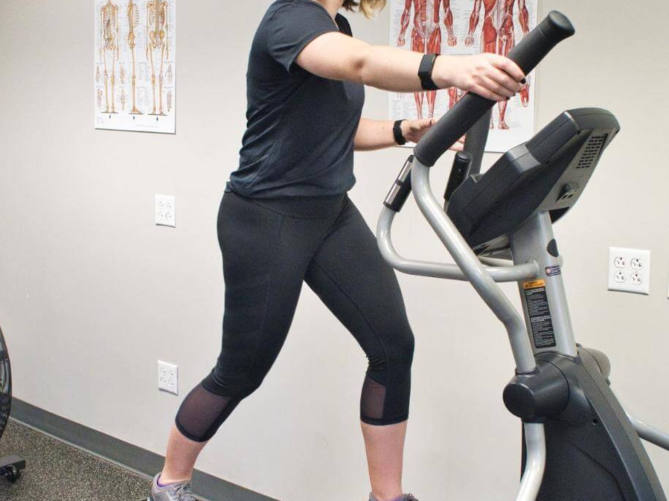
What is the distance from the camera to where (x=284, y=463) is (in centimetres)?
308

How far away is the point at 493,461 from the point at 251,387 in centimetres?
74

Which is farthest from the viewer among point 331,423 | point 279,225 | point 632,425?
point 331,423

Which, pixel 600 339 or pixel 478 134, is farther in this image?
pixel 600 339

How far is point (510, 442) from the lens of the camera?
8.30 ft

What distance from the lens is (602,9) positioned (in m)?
2.28

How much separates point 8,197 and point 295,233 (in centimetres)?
230

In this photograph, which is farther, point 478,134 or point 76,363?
point 76,363

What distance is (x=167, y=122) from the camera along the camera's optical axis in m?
3.28

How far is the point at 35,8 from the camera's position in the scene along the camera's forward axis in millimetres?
3772

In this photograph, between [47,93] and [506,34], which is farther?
[47,93]

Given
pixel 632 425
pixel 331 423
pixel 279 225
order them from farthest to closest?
pixel 331 423 → pixel 279 225 → pixel 632 425

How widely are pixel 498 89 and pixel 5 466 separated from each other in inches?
103

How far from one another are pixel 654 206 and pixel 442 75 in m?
0.95

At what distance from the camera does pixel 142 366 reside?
351 centimetres

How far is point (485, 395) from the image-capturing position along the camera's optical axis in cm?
257

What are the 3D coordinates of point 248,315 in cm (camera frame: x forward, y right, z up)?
(215, -19, -15)

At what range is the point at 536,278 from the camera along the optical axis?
164cm

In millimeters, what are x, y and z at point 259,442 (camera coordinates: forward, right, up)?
(3150, -248, -635)

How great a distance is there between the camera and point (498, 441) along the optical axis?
2554mm

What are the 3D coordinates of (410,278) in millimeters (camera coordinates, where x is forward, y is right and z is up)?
(2708, 217, -81)

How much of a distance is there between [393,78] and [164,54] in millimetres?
1820

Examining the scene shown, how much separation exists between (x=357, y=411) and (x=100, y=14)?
69.1 inches
